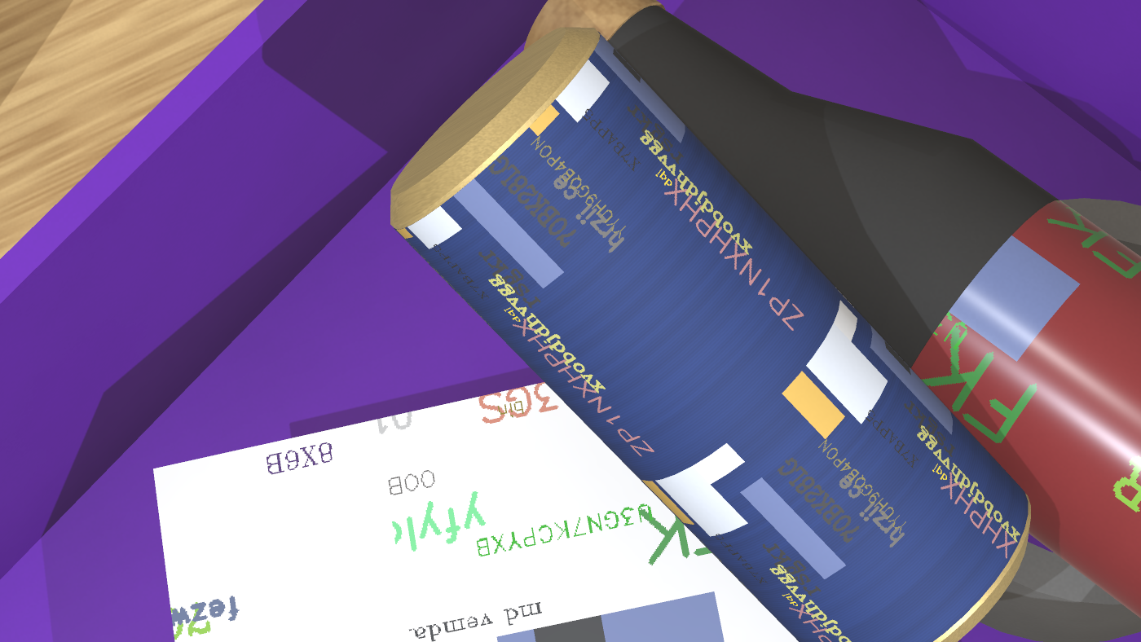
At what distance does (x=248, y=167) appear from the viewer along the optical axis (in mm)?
506

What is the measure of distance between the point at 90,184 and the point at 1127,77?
249mm

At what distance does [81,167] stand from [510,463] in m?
0.168

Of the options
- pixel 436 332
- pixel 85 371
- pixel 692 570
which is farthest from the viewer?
pixel 436 332

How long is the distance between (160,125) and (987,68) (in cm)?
23.1

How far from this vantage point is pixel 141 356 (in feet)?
1.740

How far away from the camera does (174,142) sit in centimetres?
46.7

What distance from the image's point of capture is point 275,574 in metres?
0.491

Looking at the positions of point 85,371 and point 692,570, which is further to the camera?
point 85,371

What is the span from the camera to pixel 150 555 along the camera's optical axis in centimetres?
55.6

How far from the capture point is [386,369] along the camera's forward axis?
569 mm

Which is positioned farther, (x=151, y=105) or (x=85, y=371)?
(x=151, y=105)

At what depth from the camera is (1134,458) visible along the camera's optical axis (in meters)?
0.446

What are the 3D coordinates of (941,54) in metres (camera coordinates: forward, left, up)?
(0.594, -0.096, 0.069)

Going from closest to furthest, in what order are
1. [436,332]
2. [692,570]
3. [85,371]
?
[692,570], [85,371], [436,332]

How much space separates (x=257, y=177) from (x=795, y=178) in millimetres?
122

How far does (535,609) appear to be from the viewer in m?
0.479

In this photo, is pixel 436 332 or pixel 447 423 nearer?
pixel 447 423

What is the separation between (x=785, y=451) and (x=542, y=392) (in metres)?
0.085

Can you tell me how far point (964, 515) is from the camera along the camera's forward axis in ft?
1.415

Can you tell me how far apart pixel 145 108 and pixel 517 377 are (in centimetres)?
12.3

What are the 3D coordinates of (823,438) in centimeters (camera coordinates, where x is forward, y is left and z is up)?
(42.1, -4.7, -2.2)

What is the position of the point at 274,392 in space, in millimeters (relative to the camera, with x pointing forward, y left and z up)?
(568, 73, -18)
